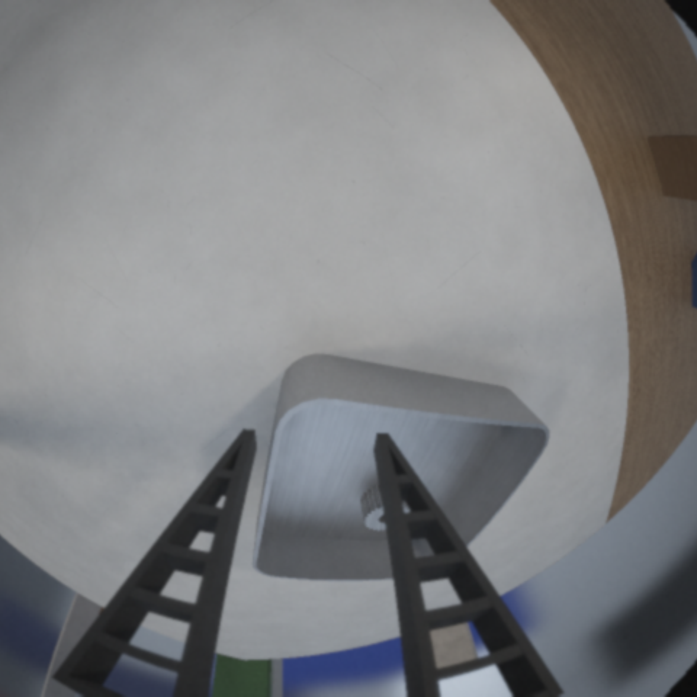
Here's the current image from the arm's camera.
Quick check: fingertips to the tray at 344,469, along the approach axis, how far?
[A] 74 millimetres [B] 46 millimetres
A
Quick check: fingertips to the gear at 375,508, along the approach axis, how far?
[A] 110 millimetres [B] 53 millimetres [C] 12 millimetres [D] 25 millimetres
B
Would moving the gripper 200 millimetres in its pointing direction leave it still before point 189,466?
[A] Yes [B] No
B
